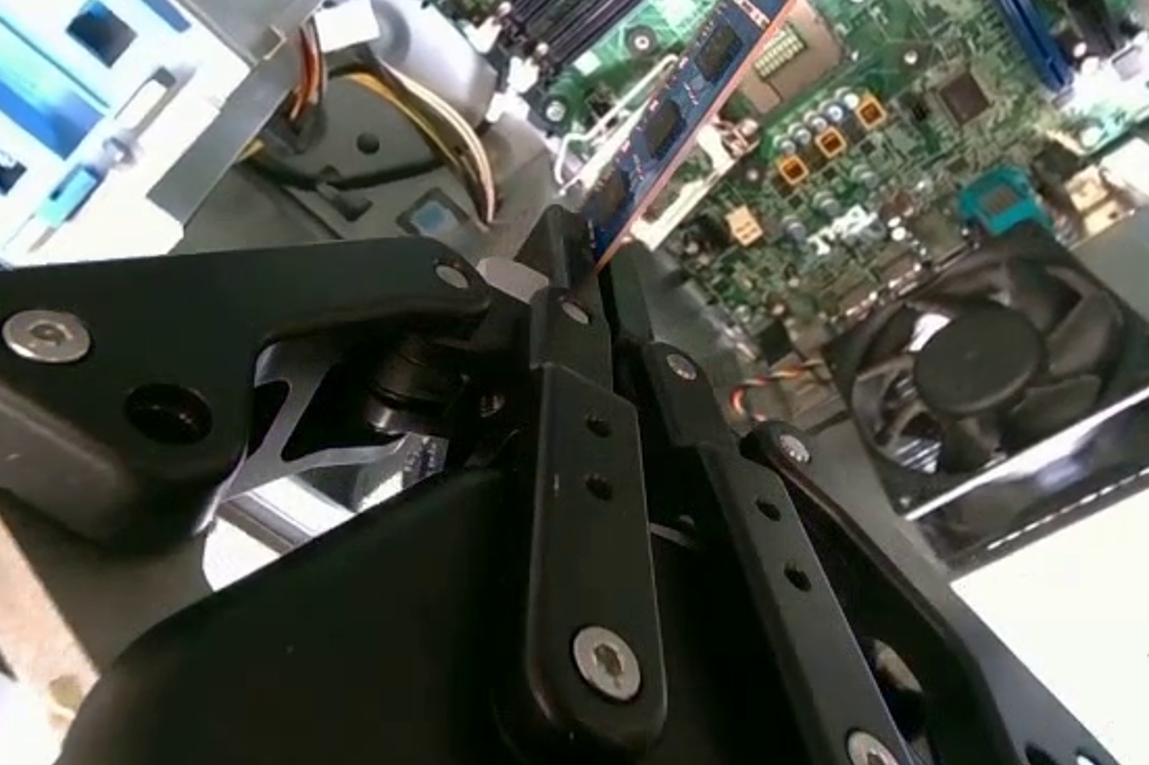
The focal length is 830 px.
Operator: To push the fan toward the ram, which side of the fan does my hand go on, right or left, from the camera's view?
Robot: Right
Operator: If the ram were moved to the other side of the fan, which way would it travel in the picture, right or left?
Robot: Right
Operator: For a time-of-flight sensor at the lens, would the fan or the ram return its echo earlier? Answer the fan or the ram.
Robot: The ram
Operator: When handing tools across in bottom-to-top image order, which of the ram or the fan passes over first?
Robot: The fan
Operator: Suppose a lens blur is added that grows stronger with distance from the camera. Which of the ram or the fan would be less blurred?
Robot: The ram
